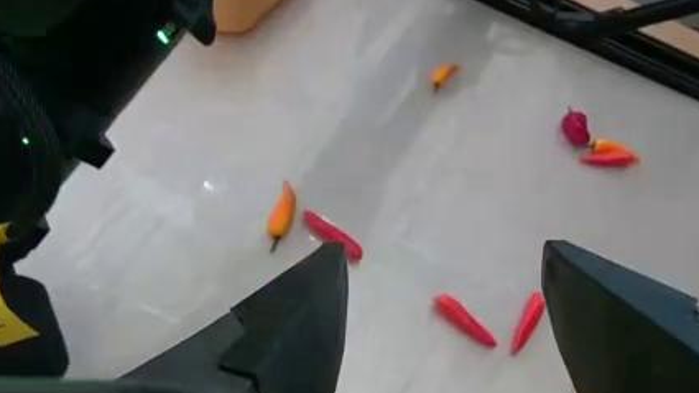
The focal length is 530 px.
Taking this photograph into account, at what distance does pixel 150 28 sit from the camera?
0.676 ft

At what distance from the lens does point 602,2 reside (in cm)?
72.8

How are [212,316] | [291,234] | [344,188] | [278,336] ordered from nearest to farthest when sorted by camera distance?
[278,336] → [212,316] → [291,234] → [344,188]

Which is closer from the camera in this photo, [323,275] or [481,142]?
[323,275]

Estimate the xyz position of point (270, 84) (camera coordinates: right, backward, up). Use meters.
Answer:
(-0.075, -0.519, 0.108)

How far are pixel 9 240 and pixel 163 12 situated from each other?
10.4cm

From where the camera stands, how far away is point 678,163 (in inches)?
22.24

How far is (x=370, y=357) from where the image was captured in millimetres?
386

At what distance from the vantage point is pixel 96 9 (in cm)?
19.4

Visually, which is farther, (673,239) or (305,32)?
(305,32)

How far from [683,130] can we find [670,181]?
0.318 ft

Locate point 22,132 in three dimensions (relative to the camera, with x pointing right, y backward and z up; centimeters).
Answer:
(-11.3, -19.2, 2.2)

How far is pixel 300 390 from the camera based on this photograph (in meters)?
0.077

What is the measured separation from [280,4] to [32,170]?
441 mm

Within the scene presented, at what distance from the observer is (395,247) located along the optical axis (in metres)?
0.440

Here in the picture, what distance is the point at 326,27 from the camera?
1.910 ft

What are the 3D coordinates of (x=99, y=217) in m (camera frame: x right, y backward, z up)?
(-0.184, -0.411, -0.016)

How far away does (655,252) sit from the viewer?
485 millimetres

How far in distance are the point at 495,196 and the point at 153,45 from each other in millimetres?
356

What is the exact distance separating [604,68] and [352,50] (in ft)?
1.067

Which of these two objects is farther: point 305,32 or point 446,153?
point 305,32

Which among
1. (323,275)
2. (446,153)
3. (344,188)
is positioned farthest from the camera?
(446,153)

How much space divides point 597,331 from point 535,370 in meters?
0.354
